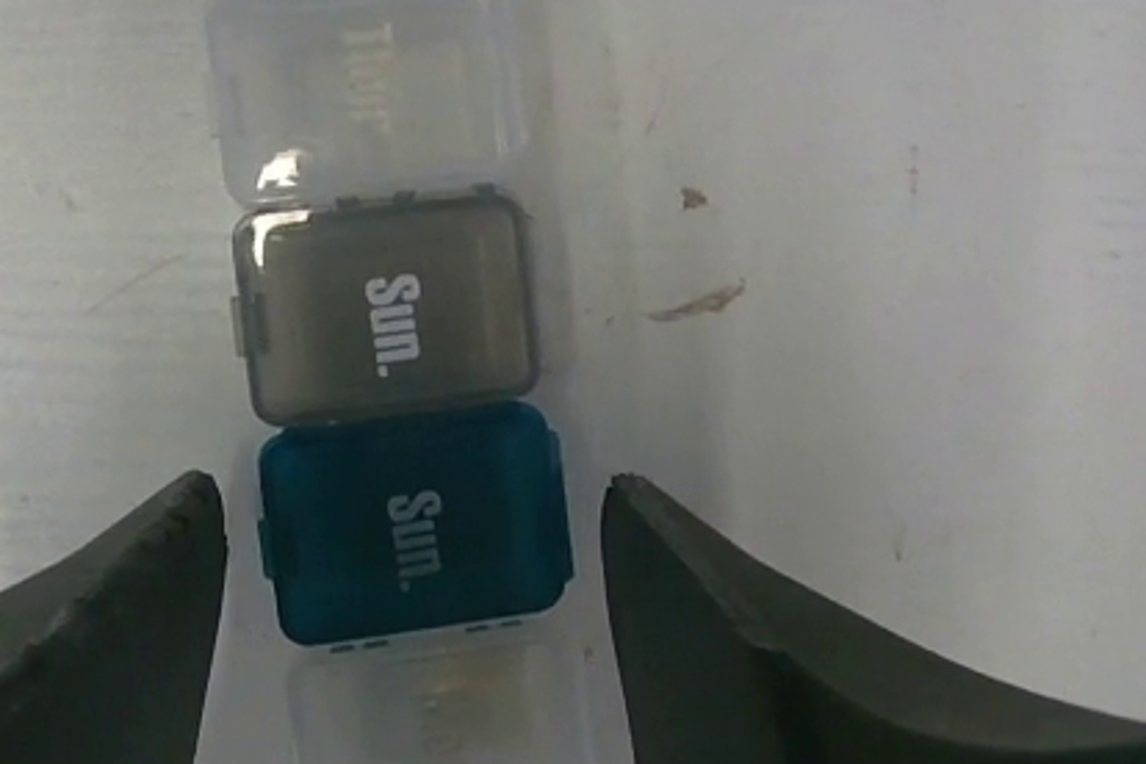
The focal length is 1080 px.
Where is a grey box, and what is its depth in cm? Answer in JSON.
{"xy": [380, 308], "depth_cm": 14.0}
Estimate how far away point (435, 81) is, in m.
0.149
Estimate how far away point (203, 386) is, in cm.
16.0
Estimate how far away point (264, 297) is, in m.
0.138
